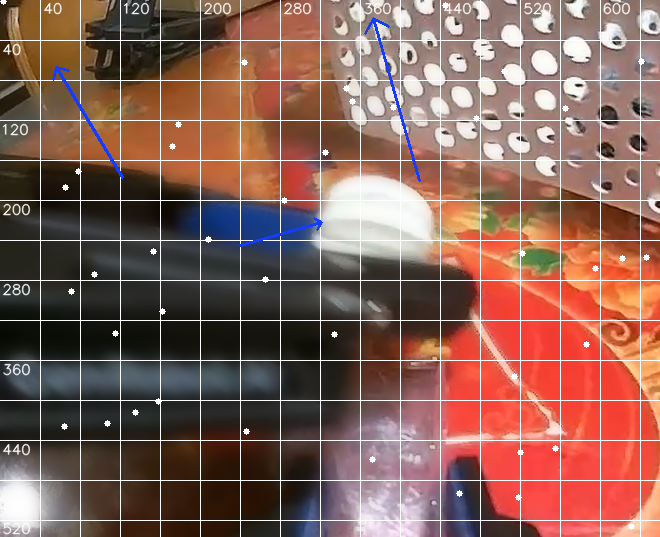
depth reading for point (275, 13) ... 517 millimetres
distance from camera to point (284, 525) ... 92 millimetres
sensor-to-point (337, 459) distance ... 127 millimetres
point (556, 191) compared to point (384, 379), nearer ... point (384, 379)
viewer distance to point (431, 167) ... 256 millimetres
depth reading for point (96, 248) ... 72 millimetres
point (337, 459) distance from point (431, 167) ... 164 millimetres
